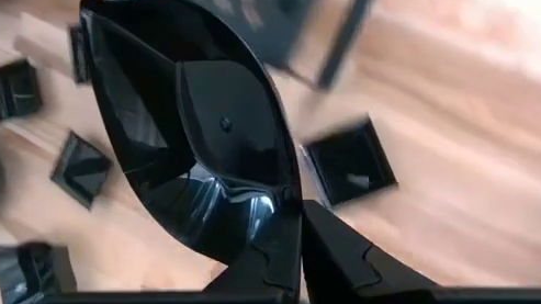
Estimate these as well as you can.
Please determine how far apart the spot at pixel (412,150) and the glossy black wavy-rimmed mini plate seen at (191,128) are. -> 22 cm.
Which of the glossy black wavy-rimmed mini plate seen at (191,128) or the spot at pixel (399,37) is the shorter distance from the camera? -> The glossy black wavy-rimmed mini plate seen at (191,128).
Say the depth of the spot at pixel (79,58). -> 36 cm.
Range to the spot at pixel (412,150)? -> 29 cm.
